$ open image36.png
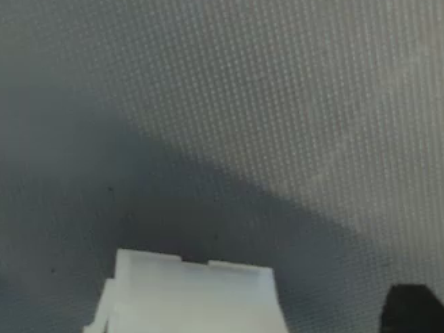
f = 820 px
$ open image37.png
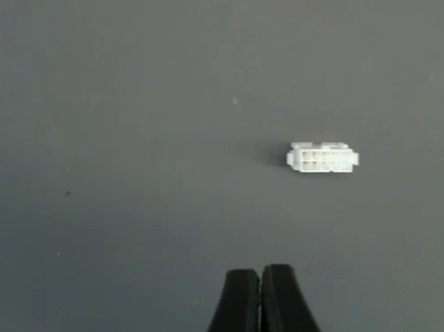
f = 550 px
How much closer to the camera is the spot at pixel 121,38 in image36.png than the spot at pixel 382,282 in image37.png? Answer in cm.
15.7 cm
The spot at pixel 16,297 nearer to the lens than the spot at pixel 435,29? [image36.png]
no
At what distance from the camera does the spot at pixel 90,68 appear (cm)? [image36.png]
11.3 cm
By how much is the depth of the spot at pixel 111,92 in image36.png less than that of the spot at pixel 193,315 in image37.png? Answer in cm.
15.4 cm
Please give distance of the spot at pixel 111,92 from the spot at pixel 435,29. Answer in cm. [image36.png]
4.4 cm
